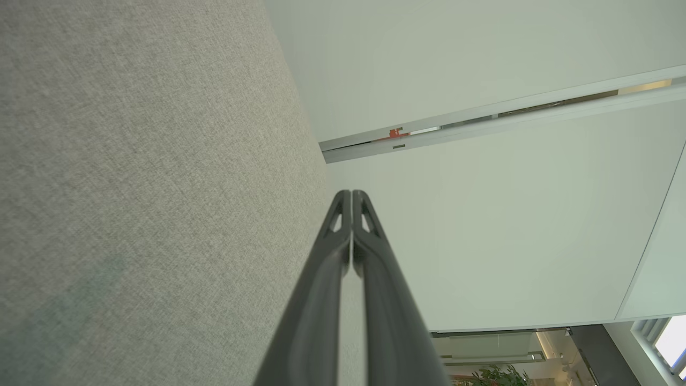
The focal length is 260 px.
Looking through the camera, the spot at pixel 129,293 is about 130mm away.
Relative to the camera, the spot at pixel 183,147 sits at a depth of 173mm.
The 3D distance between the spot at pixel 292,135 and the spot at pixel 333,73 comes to 389mm.
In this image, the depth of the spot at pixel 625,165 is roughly 689mm.
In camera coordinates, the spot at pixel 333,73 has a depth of 659mm.
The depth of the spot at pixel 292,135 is 339mm.
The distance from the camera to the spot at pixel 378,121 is 714mm.
